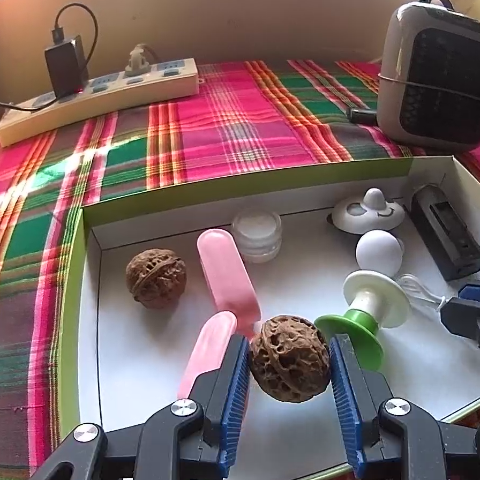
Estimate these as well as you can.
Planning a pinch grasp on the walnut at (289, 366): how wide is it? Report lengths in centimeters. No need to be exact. About 3 cm
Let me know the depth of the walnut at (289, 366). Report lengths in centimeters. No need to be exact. About 10 cm
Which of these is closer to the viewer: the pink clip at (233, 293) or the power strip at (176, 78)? The pink clip
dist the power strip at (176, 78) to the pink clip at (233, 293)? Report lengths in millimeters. About 280 mm
